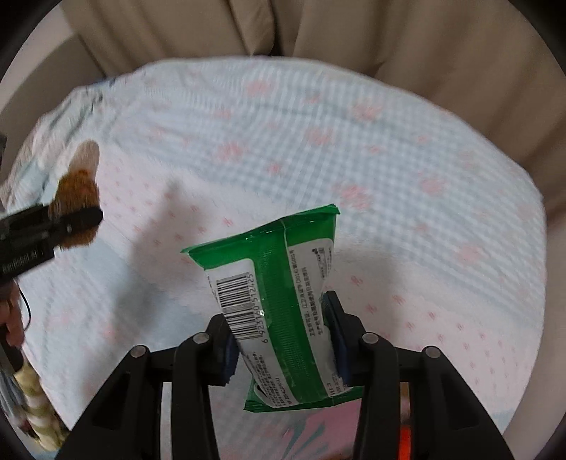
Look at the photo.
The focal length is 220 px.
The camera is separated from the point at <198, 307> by 228 mm.
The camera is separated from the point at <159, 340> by 215 mm.
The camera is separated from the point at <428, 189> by 254 mm.
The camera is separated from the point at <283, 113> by 319 mm.
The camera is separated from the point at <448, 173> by 254 mm.
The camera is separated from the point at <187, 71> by 413 mm.
